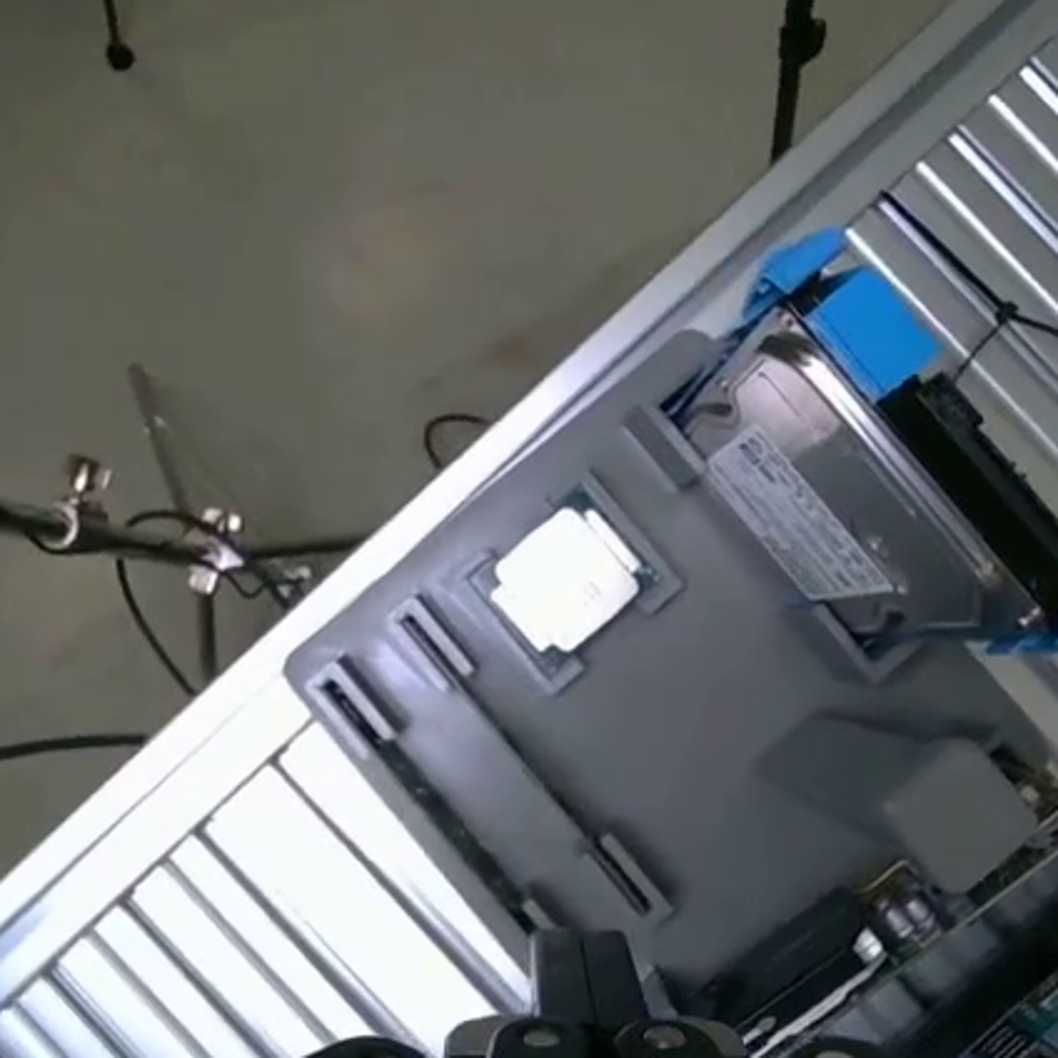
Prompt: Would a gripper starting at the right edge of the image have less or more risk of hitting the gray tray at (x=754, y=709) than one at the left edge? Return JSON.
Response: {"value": "more"}

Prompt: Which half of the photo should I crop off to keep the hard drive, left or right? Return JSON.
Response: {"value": "left"}

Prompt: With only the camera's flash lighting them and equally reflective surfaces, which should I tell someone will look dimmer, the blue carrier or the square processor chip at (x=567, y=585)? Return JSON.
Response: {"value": "the square processor chip"}

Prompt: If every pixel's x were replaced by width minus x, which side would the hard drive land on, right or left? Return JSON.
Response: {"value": "left"}

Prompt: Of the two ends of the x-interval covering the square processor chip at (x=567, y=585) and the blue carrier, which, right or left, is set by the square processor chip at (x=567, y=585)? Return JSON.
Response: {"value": "left"}

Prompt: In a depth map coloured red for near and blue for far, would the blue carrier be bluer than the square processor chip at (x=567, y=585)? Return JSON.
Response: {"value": "no"}

